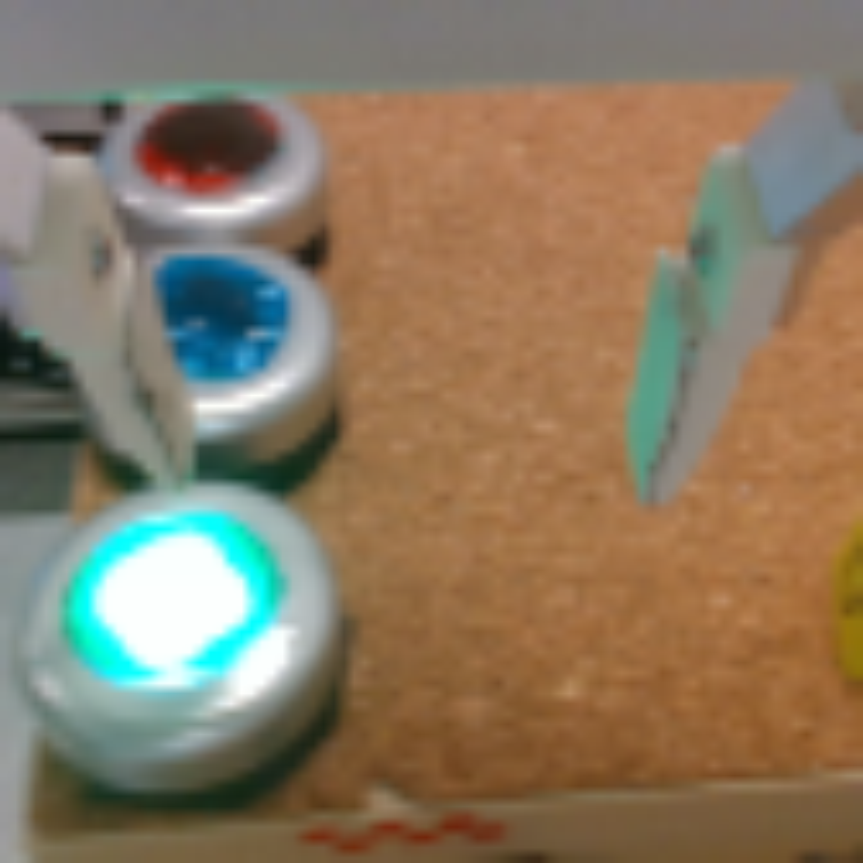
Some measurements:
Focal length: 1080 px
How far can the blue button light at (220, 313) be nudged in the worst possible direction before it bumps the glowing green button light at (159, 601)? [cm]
4.0 cm
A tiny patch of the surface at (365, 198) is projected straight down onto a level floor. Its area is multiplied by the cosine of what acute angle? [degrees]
0 deg
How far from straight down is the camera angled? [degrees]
38 deg
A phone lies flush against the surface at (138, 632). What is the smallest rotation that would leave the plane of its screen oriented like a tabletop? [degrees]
3 deg
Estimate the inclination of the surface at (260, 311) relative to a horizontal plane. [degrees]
16 deg
